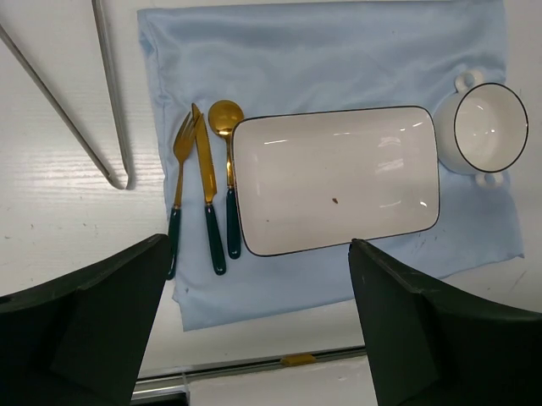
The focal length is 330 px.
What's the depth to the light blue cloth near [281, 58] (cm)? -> 38.7 centimeters
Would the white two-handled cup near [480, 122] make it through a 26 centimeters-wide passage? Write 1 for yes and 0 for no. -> 1
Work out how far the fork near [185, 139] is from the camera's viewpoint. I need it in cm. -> 36.7 centimeters
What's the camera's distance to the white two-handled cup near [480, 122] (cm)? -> 43.5 centimeters
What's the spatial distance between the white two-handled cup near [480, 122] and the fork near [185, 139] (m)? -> 0.380 meters
